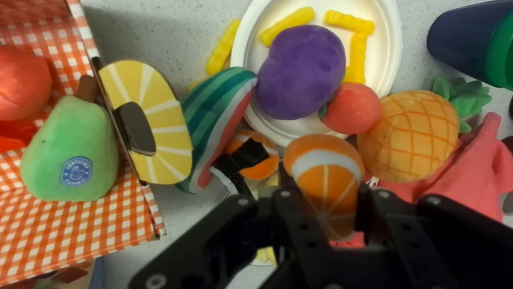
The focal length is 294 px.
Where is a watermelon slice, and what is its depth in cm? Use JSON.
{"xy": [218, 124], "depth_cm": 23.1}
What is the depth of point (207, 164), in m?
0.250
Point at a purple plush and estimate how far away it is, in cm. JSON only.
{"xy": [301, 72], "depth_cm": 23.1}
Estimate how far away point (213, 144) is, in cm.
23.6
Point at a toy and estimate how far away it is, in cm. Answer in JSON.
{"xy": [325, 160], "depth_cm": 14.5}
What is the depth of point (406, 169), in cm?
26.8
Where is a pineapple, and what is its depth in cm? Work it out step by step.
Location: (408, 136)
Edge pixels: (380, 179), (438, 94)
Span in pixels = √((438 − 380)² + (179 − 94)²) = 103 px
Actual span ≈ 9.7 cm
Distance = focal length × actual span / span in pixels = 294 × 9.7 / 103 = 27.7 cm
